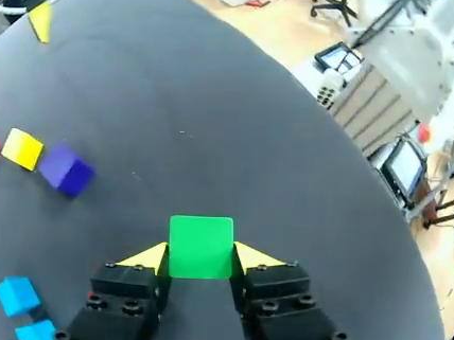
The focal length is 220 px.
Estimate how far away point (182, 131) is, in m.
0.19
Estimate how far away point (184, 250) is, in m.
0.10
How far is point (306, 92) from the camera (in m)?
0.20
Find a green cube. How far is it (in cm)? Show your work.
Pixel: (201, 246)
Opposite edges: (167, 246), (232, 249)
Apparent size = √((232 - 167)² + (249 - 246)²) = 65 px
True size ≈ 3.1 cm
Depth = focal length · true size / apparent size = 220 · 3.1 / 65 = 10.5 cm
